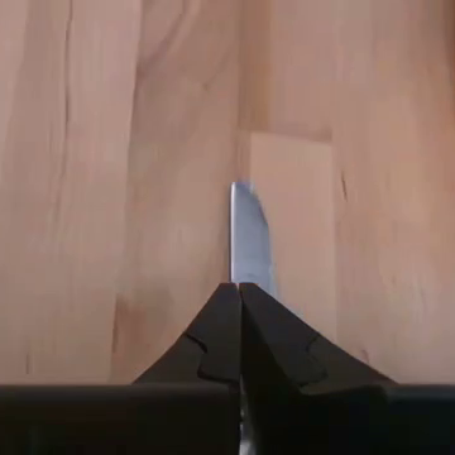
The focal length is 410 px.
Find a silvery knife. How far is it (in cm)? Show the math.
Position in the image: (248, 240)
Endpoints: (230, 239), (269, 239)
Size in the image = 269 - 230 = 39 px
Real size ~ 1.7 cm
Depth = focal length * real size / size in the image = 410 * 1.7 / 39 = 17.9 cm
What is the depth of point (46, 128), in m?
0.161
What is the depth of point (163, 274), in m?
0.159
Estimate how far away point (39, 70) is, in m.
0.166
